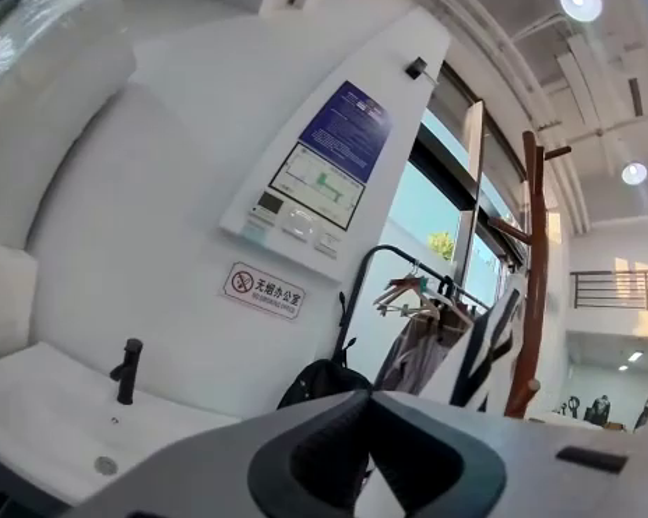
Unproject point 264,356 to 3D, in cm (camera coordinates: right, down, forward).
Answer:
(-19.5, 29.9, 62.2)

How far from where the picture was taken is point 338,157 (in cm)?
75.9

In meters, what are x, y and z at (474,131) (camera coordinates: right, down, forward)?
(1.633, -1.558, 1.918)

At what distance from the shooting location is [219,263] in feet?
2.02

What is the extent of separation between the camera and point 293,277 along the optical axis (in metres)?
0.69

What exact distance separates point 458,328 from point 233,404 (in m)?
0.94

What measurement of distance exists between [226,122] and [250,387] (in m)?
0.85

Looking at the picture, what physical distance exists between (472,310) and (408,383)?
46.7cm

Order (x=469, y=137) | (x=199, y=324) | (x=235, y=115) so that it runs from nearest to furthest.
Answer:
(x=199, y=324) < (x=235, y=115) < (x=469, y=137)

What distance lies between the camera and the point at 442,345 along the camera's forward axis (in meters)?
0.82

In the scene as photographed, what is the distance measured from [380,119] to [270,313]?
0.93 metres

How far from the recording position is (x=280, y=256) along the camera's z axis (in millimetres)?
668

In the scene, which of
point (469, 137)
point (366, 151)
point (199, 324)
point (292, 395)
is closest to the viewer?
point (292, 395)

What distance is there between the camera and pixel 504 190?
2362mm

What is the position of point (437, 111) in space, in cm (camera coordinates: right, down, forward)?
(119.2, -174.7, 197.8)

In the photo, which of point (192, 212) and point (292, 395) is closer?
point (292, 395)

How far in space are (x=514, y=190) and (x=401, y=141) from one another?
3160mm

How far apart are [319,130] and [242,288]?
1.994 feet

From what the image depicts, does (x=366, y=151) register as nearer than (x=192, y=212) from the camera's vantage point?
No

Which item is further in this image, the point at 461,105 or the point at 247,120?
the point at 461,105

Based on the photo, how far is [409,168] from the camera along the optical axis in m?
1.45

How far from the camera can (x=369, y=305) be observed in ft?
3.48

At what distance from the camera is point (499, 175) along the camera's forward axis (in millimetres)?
2337
